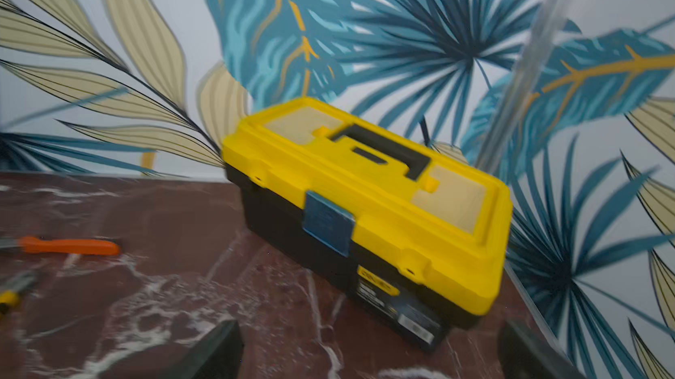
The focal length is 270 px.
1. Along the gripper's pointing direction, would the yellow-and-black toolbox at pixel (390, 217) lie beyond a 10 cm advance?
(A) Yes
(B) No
A
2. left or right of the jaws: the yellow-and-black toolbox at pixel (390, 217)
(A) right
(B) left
A
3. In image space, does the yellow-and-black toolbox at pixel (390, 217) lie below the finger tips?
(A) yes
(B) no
B
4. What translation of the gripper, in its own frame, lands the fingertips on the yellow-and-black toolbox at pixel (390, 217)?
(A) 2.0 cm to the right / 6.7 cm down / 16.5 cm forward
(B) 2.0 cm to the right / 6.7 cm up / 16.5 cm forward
A
